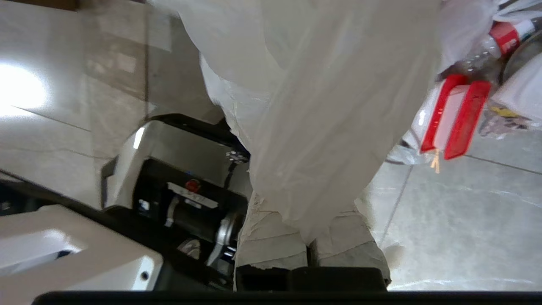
Prompt: Of the spot at pixel [95, 143] and the spot at pixel [71, 17], which lies nearer to the camera?
Response: The spot at pixel [71, 17] is nearer.

Prompt: Estimate how far the spot at pixel [67, 22] lies from the spot at pixel [95, 143] in the physical scene.
Response: I get 410 millimeters.

Prompt: How far back from the lens is the spot at pixel [123, 53]?
Response: Around 859 millimeters.

Prompt: What is the depth value of the spot at pixel [140, 20]?
Response: It's 806 millimeters away.

Prompt: Tell me the distance between the camera and the spot at pixel [439, 107].
Response: I'd say 550 millimeters.

Prompt: Quick one: depth of the spot at pixel [67, 22]?
Response: Estimated at 890 millimeters.

Prompt: How far is the spot at pixel [528, 105] from me, looking through this camera?
Response: About 471 millimeters.

Prompt: What's the spatial distance between the spot at pixel [71, 17] and the spot at pixel [528, 105]?
Response: Approximately 1219 millimeters.

